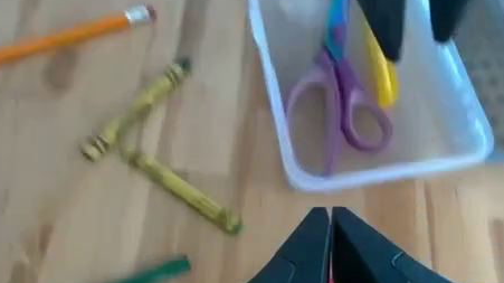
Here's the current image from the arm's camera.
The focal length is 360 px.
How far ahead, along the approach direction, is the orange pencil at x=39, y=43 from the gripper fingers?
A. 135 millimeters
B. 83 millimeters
A
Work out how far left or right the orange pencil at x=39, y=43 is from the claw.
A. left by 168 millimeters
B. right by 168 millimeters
A
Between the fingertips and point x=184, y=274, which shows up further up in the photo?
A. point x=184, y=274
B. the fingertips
B
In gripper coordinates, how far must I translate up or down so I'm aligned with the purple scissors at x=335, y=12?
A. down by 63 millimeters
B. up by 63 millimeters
B
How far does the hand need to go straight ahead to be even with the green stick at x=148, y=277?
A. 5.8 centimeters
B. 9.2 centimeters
A
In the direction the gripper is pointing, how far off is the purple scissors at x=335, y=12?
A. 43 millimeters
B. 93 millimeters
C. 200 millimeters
C
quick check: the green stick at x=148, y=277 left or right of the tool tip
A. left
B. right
A
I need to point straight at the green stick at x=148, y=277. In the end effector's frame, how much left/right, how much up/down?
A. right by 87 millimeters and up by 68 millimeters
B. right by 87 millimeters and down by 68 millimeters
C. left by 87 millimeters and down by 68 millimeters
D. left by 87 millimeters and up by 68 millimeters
C
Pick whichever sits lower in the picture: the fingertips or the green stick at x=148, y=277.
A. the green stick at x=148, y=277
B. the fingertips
A
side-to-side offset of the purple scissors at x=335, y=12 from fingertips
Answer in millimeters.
right by 20 millimeters
